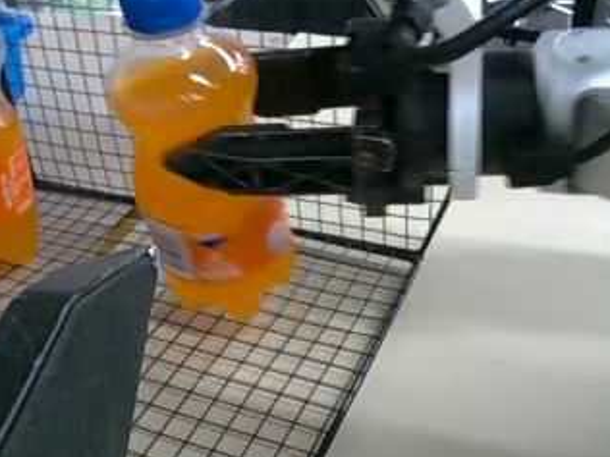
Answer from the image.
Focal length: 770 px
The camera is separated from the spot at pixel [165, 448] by 12.1 inches.
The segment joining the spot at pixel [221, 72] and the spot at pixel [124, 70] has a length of 1.5 inches.
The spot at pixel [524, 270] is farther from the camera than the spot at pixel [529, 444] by 4.1 inches.
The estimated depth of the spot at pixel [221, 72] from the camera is 11.8 inches.
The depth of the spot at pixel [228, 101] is 11.9 inches.
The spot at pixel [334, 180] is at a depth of 11.1 inches.
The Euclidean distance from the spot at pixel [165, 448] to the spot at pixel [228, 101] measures 5.5 inches.
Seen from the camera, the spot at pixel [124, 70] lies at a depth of 11.9 inches.
